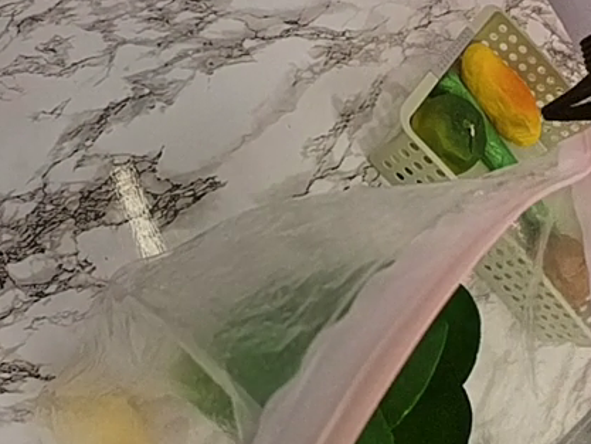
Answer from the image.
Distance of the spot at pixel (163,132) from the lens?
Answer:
Depth: 0.373 m.
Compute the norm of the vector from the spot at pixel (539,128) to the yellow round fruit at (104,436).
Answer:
I get 0.484 m.
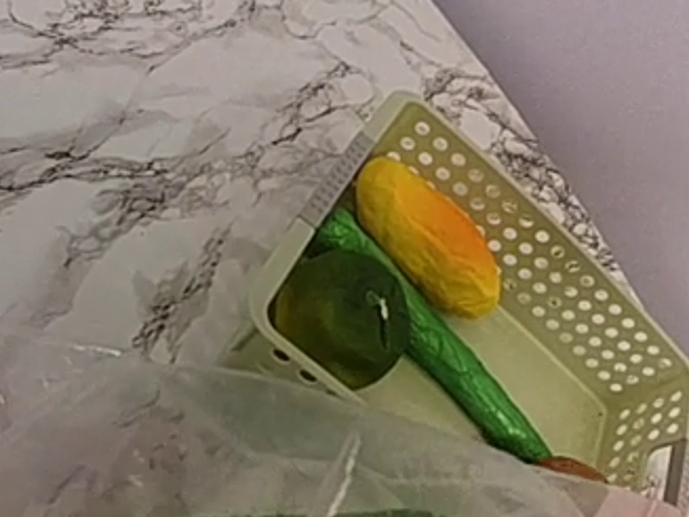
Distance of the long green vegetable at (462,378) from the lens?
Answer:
Depth: 0.422 m.
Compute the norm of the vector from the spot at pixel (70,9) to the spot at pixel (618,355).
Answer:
I get 0.446 m.
